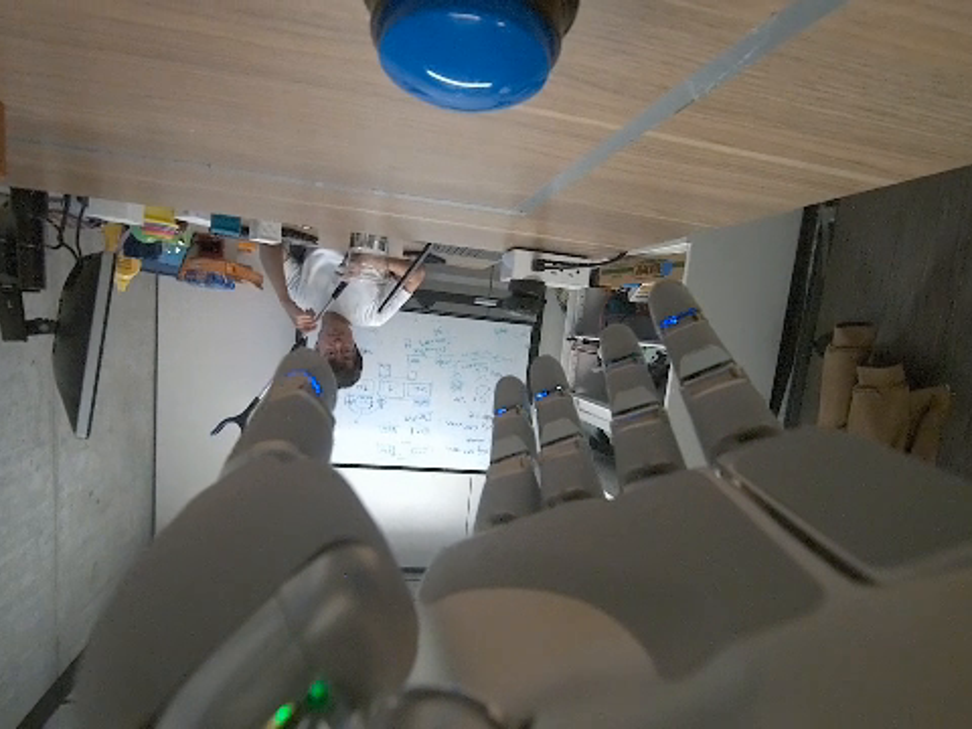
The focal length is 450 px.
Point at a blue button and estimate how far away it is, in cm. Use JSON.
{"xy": [466, 49], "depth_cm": 17.1}
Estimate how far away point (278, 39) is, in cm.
23.6
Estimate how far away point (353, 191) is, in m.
0.509
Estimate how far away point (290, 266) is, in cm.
172.6
